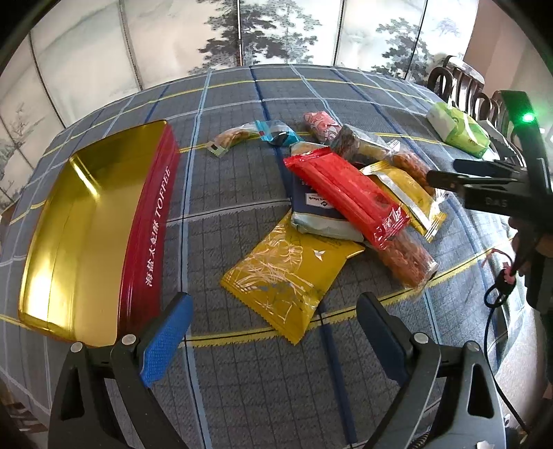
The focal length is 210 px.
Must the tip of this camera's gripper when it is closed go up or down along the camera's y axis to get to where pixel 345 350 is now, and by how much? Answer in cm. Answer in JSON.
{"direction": "down", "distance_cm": 4.8}

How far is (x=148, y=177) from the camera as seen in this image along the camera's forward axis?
0.476ft

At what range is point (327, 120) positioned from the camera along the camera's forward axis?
23.1 centimetres

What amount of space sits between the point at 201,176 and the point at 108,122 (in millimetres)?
349

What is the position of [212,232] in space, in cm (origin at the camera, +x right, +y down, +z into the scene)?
(-5.5, -0.2, 17.9)

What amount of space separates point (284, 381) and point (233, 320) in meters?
0.058

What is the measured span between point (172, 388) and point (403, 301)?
0.197 metres

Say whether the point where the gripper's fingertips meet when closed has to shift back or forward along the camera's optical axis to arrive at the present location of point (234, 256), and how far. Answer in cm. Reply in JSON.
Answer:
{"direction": "forward", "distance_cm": 3.9}

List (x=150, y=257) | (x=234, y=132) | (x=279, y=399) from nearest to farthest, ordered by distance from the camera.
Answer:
(x=279, y=399), (x=150, y=257), (x=234, y=132)

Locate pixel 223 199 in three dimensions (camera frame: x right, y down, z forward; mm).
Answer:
(-50, -34, 197)

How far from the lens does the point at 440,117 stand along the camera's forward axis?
10.86 inches

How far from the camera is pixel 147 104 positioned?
32.3cm

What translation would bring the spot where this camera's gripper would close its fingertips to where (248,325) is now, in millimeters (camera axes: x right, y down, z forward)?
(-19, 31, 12)

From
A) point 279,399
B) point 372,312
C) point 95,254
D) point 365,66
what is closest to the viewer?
point 372,312

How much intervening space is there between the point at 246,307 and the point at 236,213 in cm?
8.3

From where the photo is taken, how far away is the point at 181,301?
96 mm

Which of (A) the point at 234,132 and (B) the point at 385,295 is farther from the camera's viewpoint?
(A) the point at 234,132

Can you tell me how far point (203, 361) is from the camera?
12.8cm

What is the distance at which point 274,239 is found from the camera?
16.1cm

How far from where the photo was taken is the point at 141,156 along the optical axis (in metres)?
0.216

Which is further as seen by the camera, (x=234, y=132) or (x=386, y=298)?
(x=234, y=132)

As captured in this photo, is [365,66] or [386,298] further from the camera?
[365,66]

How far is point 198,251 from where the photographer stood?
0.560 ft

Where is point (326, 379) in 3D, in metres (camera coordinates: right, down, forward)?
(0.035, 0.101, 0.120)

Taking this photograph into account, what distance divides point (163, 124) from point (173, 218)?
0.354 feet

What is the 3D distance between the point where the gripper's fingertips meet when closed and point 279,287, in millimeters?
12

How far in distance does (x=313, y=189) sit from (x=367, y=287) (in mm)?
92
